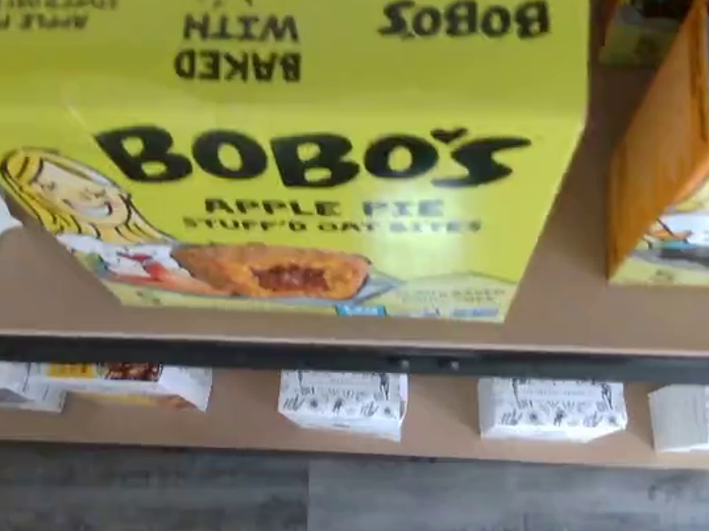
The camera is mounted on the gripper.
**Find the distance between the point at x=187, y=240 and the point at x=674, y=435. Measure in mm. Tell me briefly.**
Roughly 738 millimetres in a straight line.

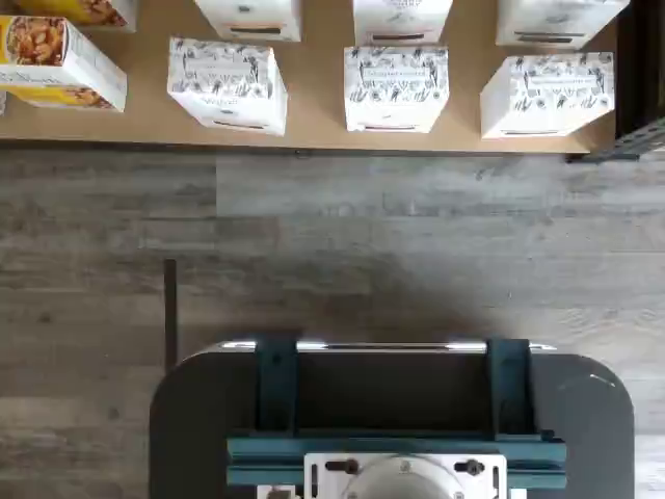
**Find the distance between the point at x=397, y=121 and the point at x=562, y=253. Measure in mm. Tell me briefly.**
Roughly 354 millimetres in a straight line.

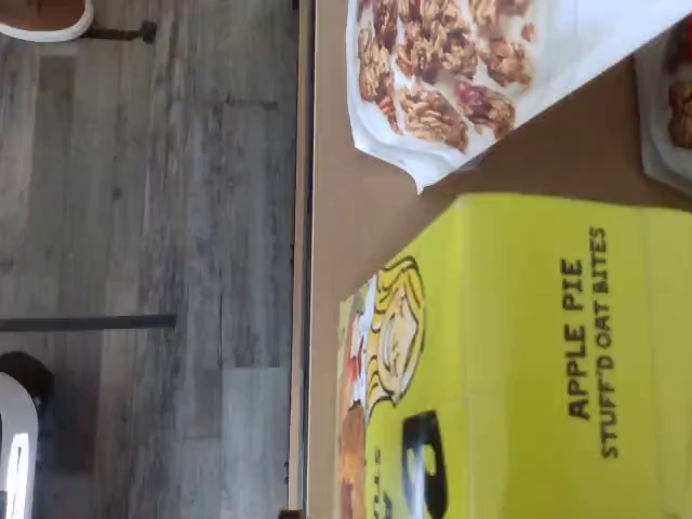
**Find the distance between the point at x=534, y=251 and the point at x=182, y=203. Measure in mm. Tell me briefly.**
Roughly 947 millimetres in a straight line.

